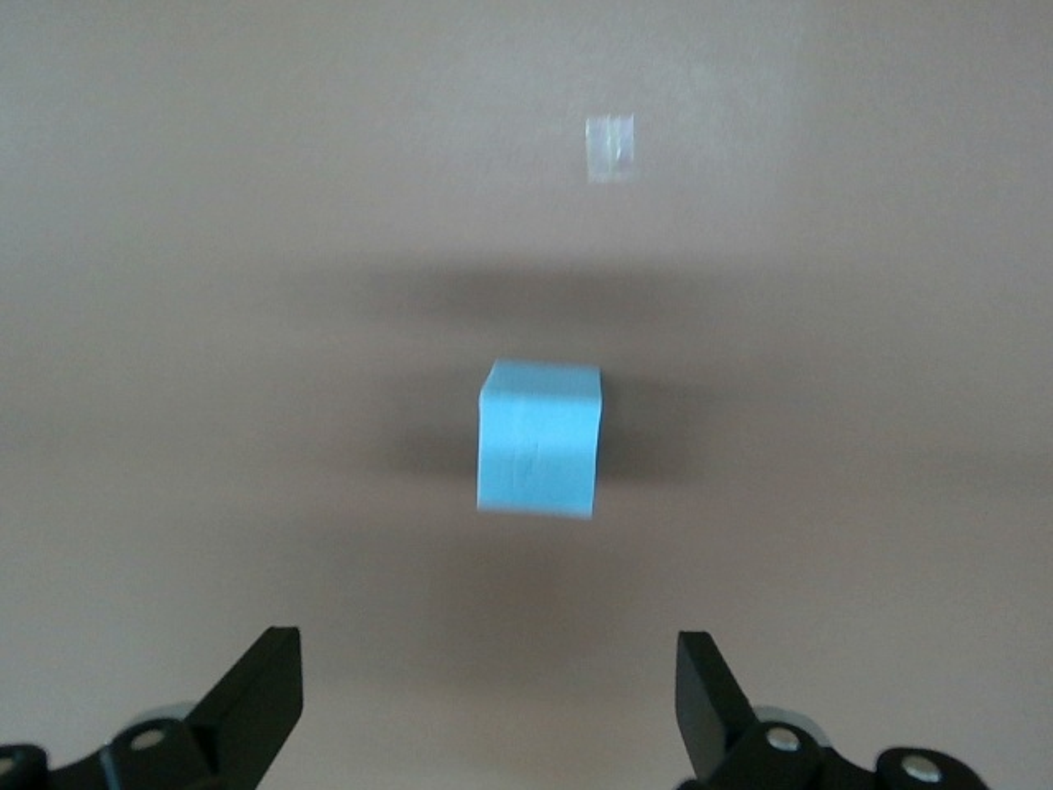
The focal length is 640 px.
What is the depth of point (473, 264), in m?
0.342
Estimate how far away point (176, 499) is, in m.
0.402
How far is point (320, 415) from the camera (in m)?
0.377
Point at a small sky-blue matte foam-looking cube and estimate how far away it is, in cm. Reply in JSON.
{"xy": [538, 407], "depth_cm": 30.7}
